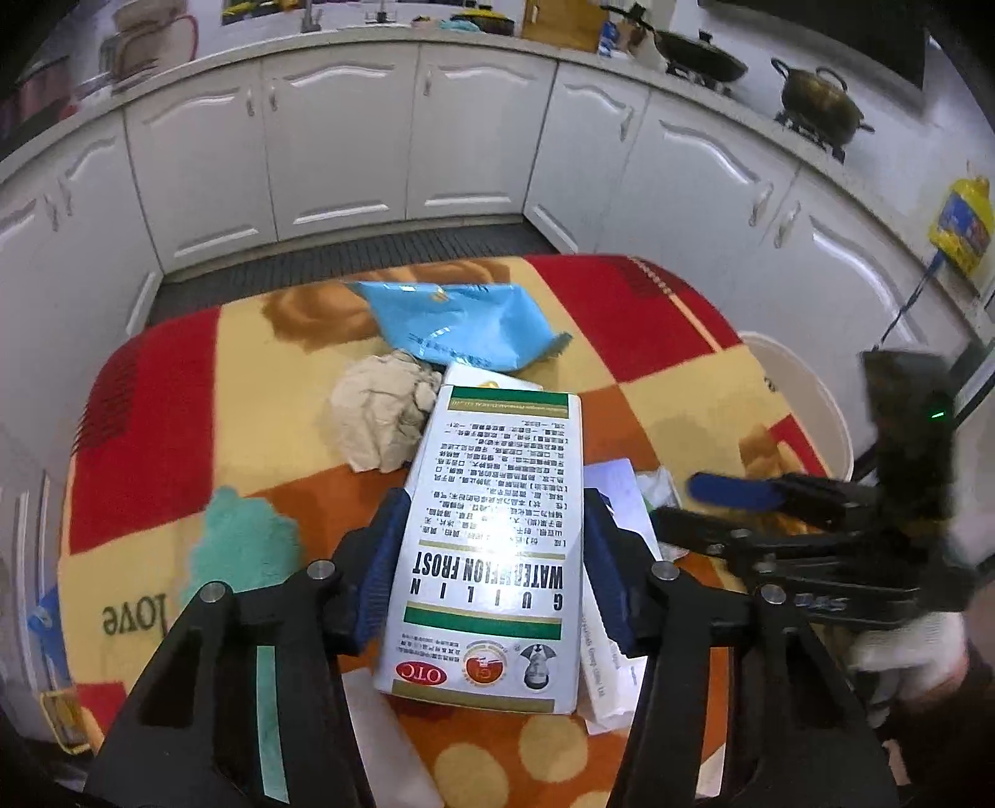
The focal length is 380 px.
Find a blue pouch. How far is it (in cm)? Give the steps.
Position in the image: (492, 326)
Endpoints: (459, 362), (460, 284)
Span in pixels = sqrt((460 - 459)**2 + (362 - 284)**2) = 78 px
Actual span ~ 4.0 cm
Depth = focal length * actual span / span in pixels = 380 * 4.0 / 78 = 19.5 cm
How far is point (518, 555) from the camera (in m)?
0.097
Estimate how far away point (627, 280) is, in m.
0.339
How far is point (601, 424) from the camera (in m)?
0.229
